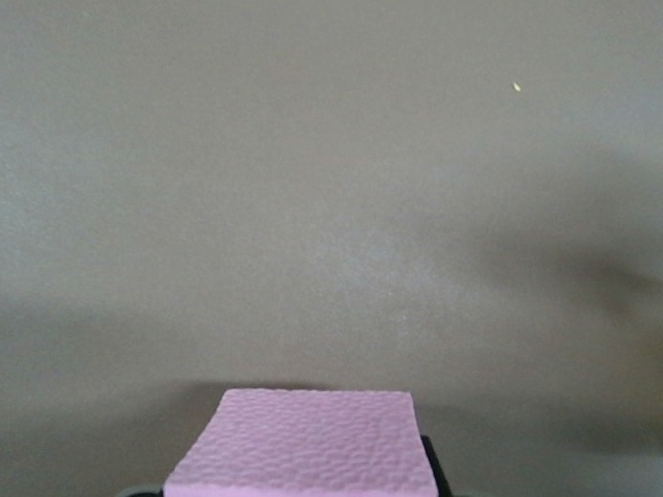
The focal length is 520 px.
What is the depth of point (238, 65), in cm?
20.2
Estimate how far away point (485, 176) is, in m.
0.226
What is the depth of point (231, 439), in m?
0.132
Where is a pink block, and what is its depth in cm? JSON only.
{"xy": [304, 491], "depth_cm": 10.9}
